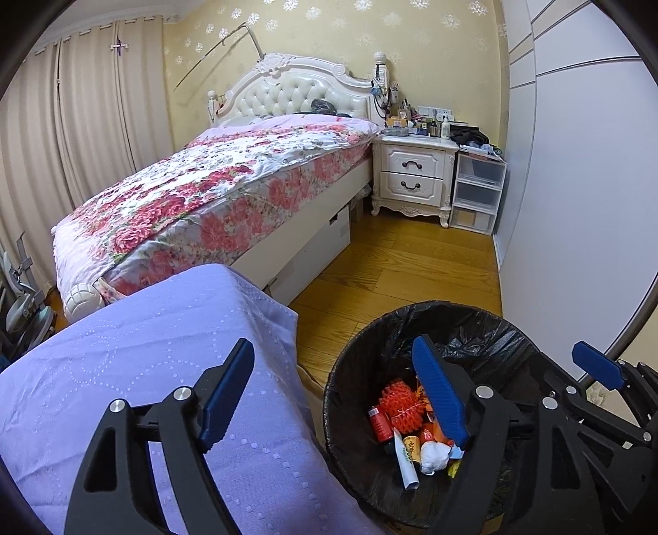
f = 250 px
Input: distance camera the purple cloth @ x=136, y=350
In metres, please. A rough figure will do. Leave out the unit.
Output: 0.19
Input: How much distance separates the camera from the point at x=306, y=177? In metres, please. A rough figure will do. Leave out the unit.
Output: 0.90
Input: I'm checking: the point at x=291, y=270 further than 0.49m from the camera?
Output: Yep.
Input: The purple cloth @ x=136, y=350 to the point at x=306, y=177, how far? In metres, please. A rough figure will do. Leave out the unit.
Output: 0.85
